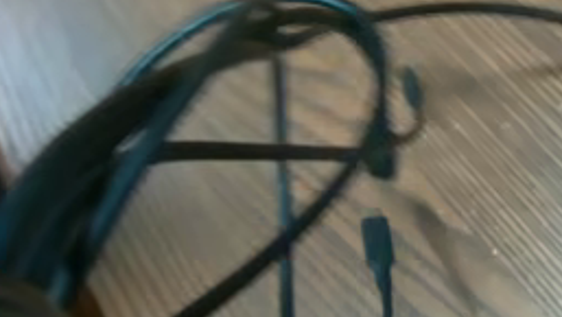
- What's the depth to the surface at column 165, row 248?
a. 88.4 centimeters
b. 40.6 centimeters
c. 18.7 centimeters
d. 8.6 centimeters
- b.
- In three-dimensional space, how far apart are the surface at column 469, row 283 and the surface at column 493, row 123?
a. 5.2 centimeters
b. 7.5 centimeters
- b.
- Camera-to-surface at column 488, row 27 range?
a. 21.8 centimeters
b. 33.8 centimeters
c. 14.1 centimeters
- b.
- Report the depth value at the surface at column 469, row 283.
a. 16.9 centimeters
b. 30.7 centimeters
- b.
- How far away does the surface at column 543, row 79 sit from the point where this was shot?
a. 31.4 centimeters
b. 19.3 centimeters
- a.
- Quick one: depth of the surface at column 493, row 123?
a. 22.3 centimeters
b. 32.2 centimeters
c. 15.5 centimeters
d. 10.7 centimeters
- b.
